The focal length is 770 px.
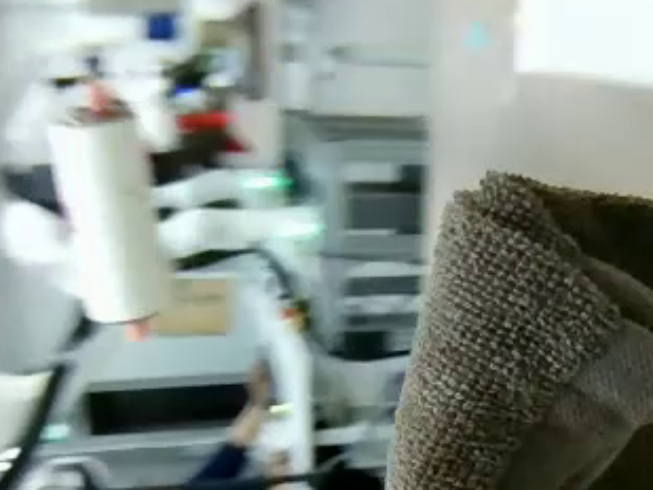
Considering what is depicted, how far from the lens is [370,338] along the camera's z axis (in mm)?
2243

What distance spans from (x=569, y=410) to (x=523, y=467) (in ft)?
0.038

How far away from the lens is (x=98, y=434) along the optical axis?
524.0 centimetres

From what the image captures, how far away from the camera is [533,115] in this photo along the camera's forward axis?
1.891ft

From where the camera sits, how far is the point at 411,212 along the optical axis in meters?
2.226

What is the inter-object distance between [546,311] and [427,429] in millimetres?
26

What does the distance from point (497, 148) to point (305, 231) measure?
5.110 feet

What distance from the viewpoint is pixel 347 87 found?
340.5 centimetres

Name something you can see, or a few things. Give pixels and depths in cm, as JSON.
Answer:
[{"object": "cloth", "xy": [607, 404], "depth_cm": 10.9}]

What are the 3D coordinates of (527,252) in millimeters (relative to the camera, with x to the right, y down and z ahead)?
(29, 1, 110)

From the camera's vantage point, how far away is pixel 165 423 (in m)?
5.476

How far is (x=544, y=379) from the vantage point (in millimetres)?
108

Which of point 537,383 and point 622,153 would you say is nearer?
point 537,383

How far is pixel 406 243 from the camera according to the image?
2.228 meters

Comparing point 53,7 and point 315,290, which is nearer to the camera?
point 315,290

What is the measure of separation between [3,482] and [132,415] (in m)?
4.970

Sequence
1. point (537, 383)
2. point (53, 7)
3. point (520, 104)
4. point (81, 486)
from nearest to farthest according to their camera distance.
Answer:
1. point (537, 383)
2. point (520, 104)
3. point (81, 486)
4. point (53, 7)

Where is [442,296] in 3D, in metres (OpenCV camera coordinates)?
(0.018, 0.008, 0.116)
